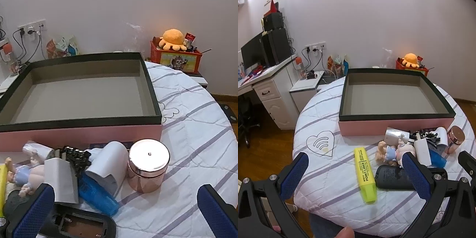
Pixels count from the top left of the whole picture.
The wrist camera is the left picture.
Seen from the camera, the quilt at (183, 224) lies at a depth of 17 centimetres.
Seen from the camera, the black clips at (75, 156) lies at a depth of 19 centimetres.
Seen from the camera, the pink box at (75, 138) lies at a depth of 23 centimetres.
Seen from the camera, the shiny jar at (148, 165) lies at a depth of 17 centimetres.
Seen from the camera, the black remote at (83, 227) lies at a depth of 17 centimetres.
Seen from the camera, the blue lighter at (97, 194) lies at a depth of 19 centimetres.
